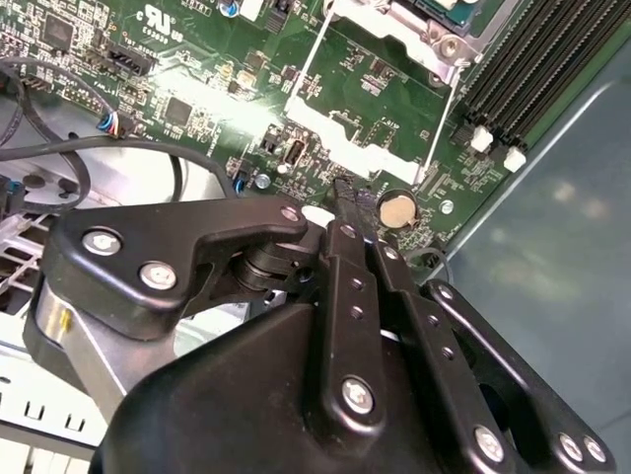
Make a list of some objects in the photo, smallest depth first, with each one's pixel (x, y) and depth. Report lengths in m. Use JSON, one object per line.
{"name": "black memory slot", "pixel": [592, 18], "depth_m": 0.163}
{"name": "black memory slot", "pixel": [566, 17], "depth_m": 0.164}
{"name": "black memory slot", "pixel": [580, 60], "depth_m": 0.172}
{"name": "black cable", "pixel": [65, 72], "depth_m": 0.178}
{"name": "black memory slot", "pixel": [478, 96], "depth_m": 0.179}
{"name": "green circuit board", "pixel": [220, 86], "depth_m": 0.183}
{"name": "black cable", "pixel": [76, 164], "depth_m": 0.190}
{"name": "black cable", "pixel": [176, 168], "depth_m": 0.209}
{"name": "black cable", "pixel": [409, 256], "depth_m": 0.226}

